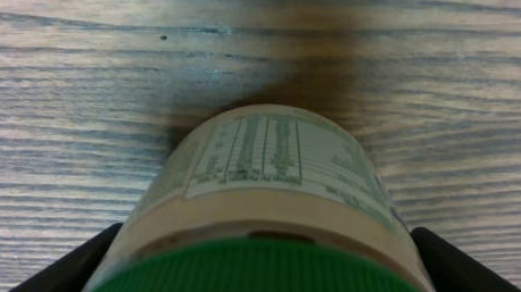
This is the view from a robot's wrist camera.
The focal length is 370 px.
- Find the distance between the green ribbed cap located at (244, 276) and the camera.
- 5.1 cm
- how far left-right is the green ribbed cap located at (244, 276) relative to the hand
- left 0.4 cm
